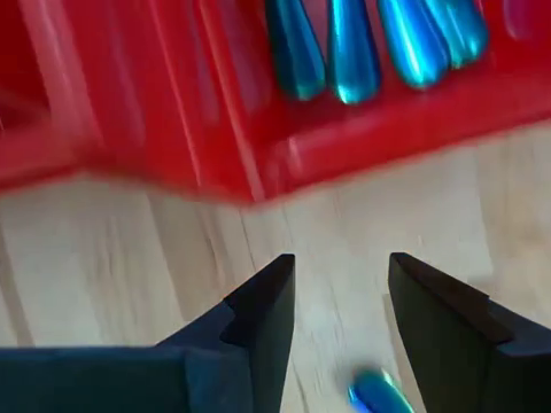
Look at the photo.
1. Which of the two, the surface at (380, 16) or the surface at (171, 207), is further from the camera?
surface at (171, 207)
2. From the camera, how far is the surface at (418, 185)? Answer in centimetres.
13.3
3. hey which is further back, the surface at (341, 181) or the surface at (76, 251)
surface at (76, 251)
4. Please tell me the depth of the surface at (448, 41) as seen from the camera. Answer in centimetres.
11.4
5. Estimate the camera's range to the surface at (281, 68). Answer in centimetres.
12.8
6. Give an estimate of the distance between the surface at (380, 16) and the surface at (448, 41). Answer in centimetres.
2.4
